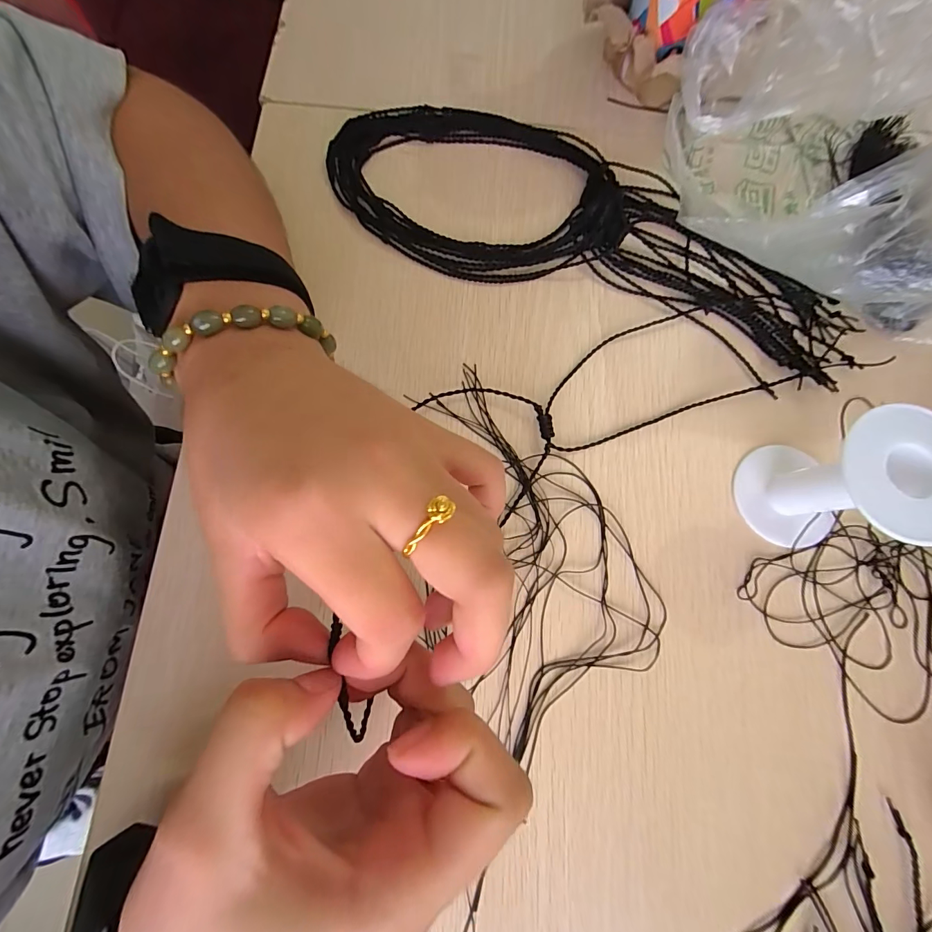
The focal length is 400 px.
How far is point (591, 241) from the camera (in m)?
0.251
